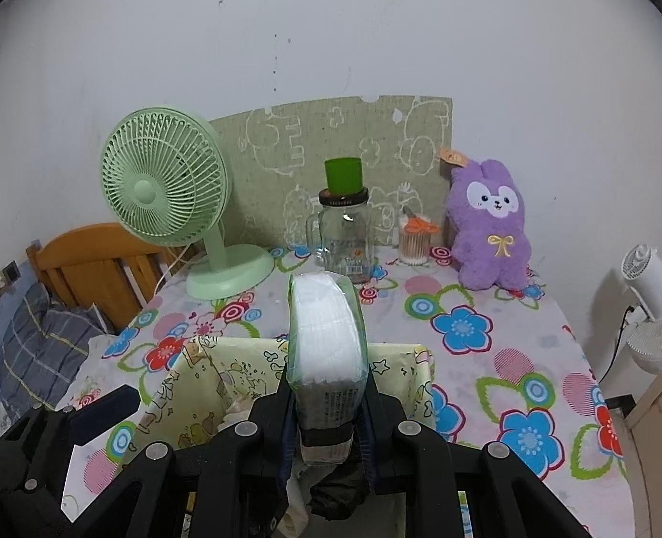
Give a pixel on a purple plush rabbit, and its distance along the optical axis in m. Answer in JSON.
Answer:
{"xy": [492, 224], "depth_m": 0.389}

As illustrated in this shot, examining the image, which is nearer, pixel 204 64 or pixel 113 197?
pixel 113 197

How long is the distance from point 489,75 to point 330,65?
0.273 meters

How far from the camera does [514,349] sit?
0.984ft

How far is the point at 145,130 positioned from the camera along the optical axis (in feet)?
0.957

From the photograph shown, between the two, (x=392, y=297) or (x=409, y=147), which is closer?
(x=392, y=297)

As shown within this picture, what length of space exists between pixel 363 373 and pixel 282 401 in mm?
29

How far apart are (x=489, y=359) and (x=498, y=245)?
17.9 centimetres

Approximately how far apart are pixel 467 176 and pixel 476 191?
33 millimetres

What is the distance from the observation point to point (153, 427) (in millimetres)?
161

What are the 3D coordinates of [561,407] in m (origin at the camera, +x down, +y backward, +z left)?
(0.140, -0.216, -0.251)

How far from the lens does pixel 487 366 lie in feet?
0.938

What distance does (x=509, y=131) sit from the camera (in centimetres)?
41.3

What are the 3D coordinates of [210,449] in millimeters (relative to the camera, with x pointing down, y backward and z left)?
(47, -63, 32)

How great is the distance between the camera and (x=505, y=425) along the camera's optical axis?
0.714 ft

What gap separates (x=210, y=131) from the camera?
31.8cm

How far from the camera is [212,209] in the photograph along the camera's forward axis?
37.6 cm

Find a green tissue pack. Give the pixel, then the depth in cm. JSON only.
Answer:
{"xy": [328, 334], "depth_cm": 8.9}

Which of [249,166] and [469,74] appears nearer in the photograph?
[469,74]
